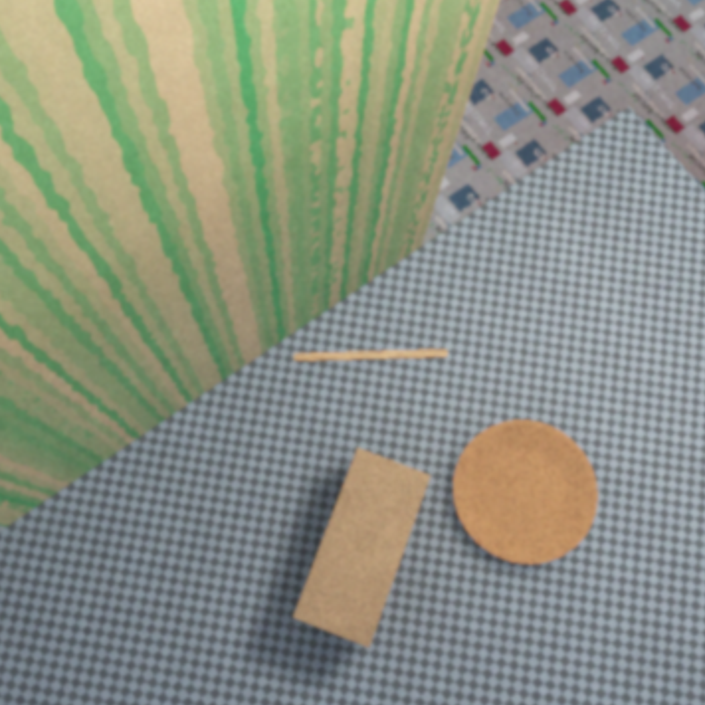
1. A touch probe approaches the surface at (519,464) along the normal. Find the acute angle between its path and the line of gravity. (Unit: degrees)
roughly 0°
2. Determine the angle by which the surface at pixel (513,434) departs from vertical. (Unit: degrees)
roughly 66°
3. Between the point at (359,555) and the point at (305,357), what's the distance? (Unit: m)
roughly 0.25 metres
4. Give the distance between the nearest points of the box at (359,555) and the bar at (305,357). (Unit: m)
roughly 0.12 metres
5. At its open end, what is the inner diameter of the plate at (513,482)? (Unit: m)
roughly 0.15 metres
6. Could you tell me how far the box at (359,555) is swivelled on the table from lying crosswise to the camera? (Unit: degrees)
roughly 70°
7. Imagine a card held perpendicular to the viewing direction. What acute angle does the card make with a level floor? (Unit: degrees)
roughly 18°
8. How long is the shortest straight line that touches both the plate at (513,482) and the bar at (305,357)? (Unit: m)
roughly 0.10 metres
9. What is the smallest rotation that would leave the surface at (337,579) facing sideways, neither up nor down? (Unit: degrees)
roughly 90°
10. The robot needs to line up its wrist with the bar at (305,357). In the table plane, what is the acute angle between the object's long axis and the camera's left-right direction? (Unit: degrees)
roughly 2°
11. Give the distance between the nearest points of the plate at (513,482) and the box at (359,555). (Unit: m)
roughly 0.03 metres
